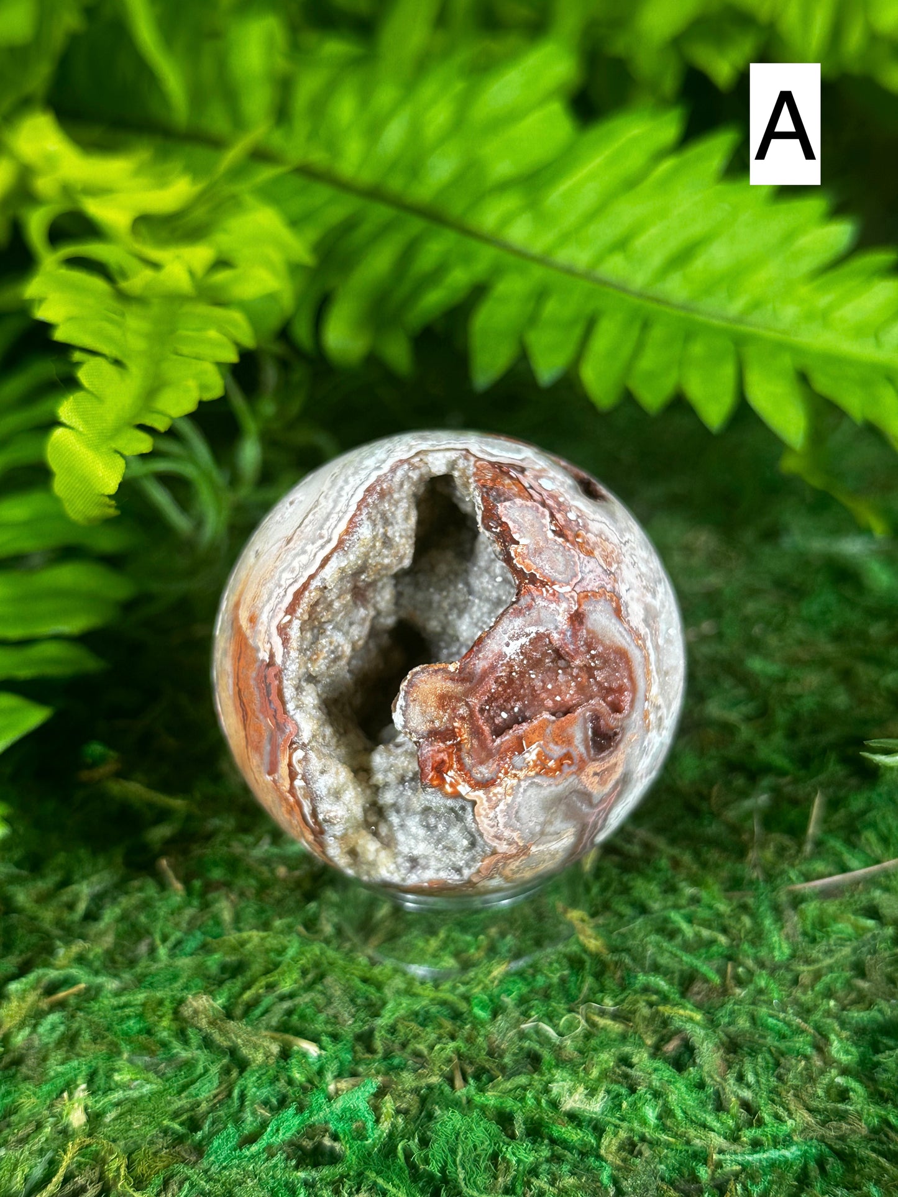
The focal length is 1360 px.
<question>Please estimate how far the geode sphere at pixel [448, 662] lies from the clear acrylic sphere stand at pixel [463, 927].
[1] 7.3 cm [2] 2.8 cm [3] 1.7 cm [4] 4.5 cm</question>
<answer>[4]</answer>
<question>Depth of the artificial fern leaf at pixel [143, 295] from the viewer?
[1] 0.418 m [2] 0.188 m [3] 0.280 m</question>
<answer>[2]</answer>
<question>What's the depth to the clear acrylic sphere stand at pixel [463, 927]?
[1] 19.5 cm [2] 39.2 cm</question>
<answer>[1]</answer>
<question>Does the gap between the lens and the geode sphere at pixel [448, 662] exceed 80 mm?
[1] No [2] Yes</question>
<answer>[2]</answer>
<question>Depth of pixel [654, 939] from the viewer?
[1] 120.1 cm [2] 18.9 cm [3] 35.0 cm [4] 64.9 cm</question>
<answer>[2]</answer>
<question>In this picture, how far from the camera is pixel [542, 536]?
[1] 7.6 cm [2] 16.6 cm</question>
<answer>[2]</answer>
